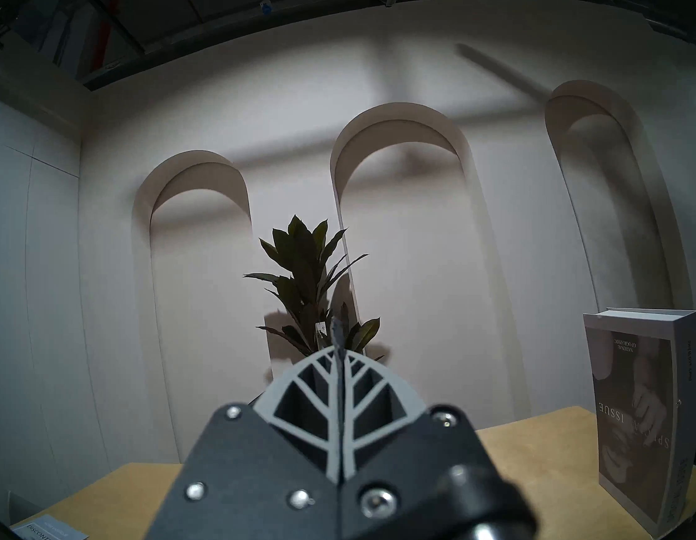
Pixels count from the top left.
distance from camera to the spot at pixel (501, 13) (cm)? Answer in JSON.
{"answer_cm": 171.4}
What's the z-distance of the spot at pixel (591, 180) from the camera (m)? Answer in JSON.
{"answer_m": 1.737}
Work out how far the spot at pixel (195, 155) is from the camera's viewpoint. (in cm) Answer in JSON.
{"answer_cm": 180.6}
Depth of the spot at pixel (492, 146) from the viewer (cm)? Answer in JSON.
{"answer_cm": 161.9}
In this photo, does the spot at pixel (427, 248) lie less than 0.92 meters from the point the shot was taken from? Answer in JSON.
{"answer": false}
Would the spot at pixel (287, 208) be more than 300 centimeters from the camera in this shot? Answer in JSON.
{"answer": false}
